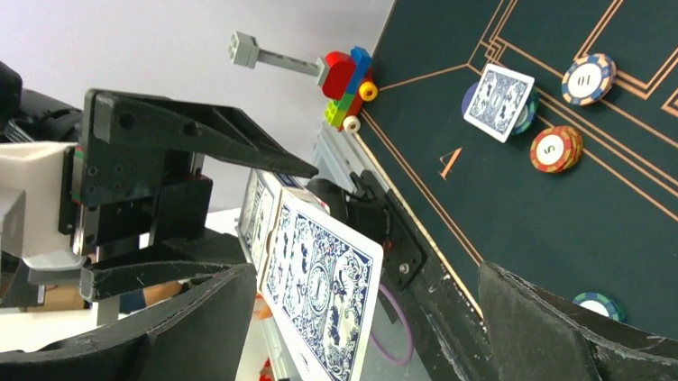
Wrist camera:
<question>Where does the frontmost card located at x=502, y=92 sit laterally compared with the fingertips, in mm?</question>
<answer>139 mm right.</answer>
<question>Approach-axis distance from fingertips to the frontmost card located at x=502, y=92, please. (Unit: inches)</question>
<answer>Approximately 11.2 in.</answer>
